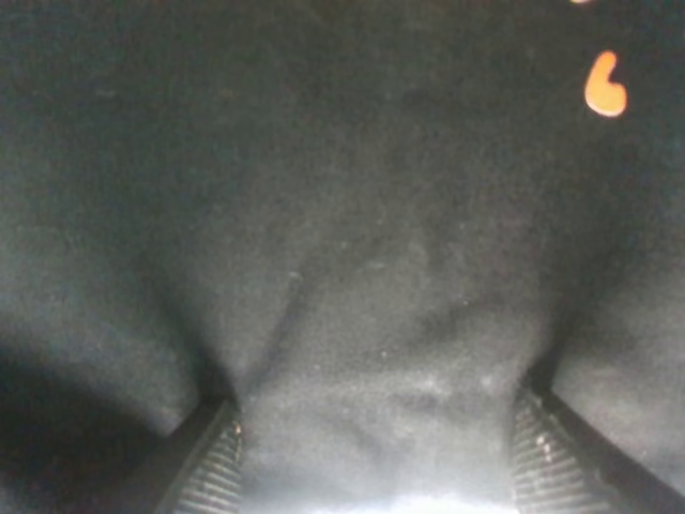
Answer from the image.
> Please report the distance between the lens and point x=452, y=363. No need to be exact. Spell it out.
five inches
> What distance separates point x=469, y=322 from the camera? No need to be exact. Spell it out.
five inches
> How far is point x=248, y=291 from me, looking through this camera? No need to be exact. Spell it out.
five inches
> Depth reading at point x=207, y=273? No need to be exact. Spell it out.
five inches
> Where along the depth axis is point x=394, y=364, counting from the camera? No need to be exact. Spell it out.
five inches
